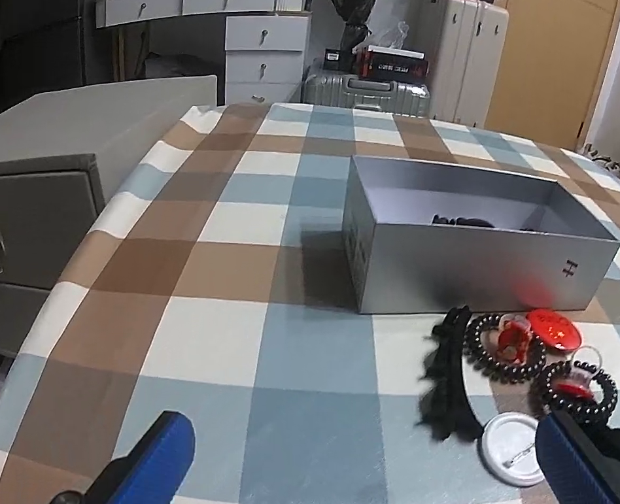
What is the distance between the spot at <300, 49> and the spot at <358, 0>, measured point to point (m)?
Approximately 0.397 m.

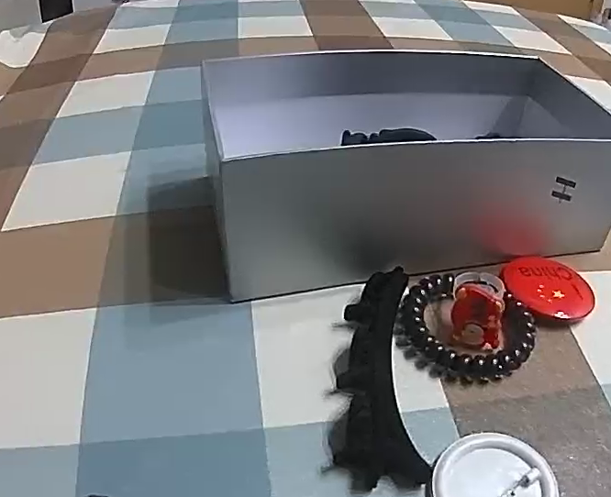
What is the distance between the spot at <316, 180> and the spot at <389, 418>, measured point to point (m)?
Approximately 0.084 m.

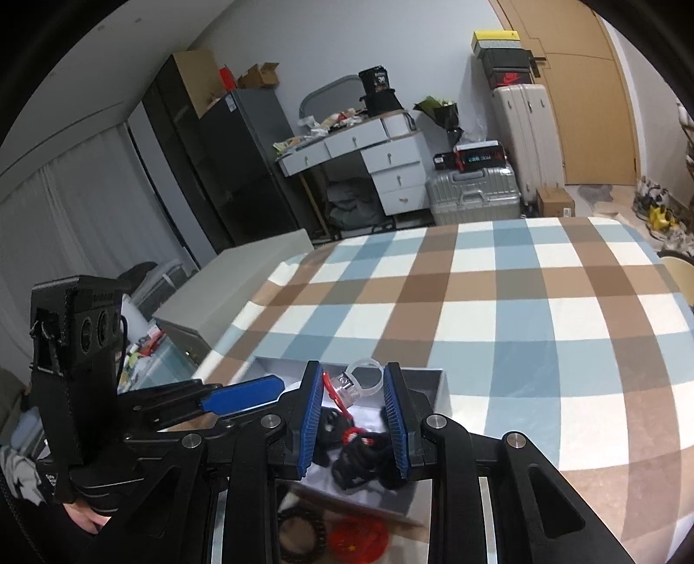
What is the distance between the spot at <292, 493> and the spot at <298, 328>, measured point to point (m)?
Approximately 0.236 m.

